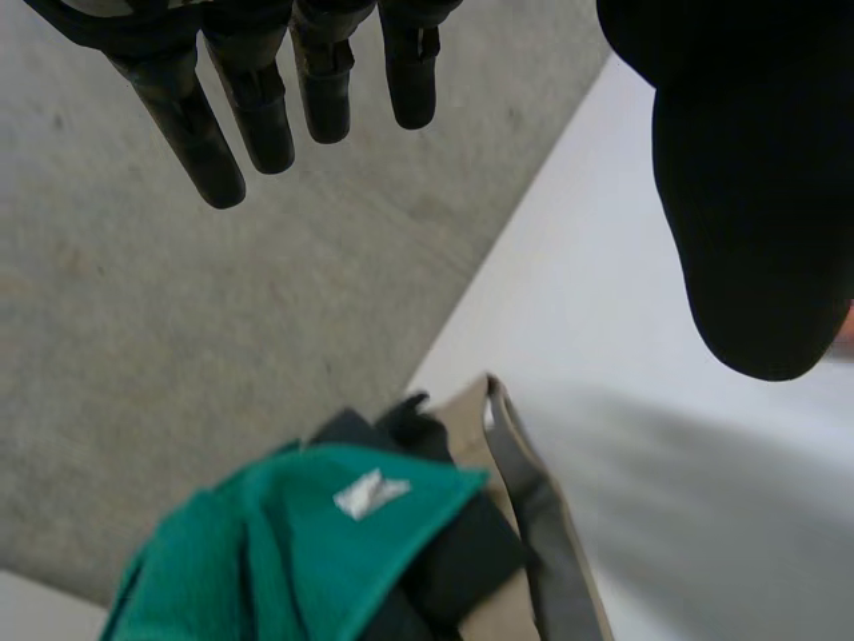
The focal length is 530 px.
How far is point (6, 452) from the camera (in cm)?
55.7
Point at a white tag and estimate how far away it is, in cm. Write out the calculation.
Location: (367, 496)
Edge pixels: (341, 509), (392, 479)
Size in the image = √((392 - 341)² + (509 - 479)²) = 59 px
Real size ≈ 3.6 cm
Distance from the camera = focal length × real size / size in the image = 530 × 3.6 / 59 = 32.3 cm
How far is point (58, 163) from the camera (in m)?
0.554
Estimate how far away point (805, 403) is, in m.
0.227
